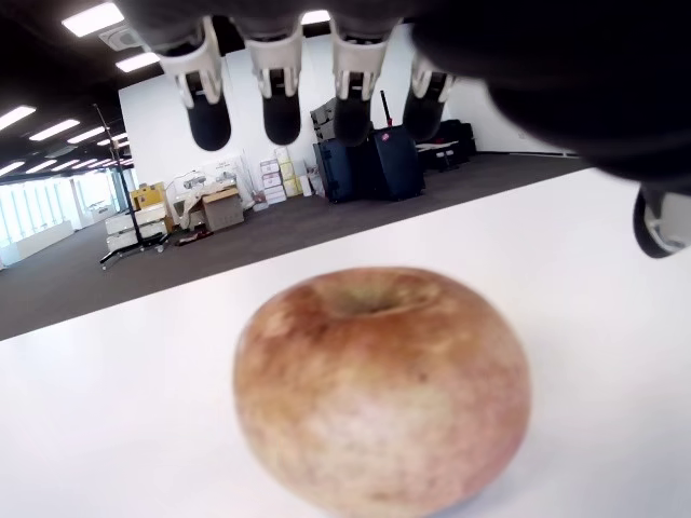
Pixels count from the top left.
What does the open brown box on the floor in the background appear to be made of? Cardboard
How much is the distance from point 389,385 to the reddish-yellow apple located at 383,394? 2mm
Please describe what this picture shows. An apple rests on a white tabletop beneath the dark fingers of a robotic hand, with boxes, cases and other equipment in a large office-like room behind it.
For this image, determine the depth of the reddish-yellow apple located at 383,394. 87mm
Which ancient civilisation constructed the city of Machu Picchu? Machu Picchu was constructed by the Inca civilisation.
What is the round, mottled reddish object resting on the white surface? An apple
